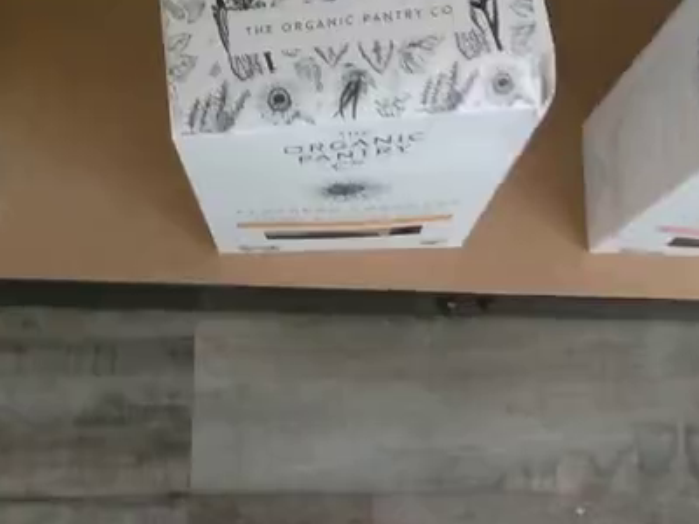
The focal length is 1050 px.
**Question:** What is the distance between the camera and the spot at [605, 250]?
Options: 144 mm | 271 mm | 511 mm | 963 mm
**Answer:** 511 mm

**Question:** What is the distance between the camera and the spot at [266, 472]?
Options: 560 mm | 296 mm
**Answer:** 560 mm

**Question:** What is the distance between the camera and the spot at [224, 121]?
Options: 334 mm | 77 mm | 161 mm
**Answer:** 334 mm

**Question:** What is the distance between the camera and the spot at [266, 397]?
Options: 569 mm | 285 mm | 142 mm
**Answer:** 569 mm

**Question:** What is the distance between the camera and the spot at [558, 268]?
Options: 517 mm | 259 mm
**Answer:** 517 mm

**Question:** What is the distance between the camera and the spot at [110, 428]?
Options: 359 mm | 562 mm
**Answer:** 562 mm

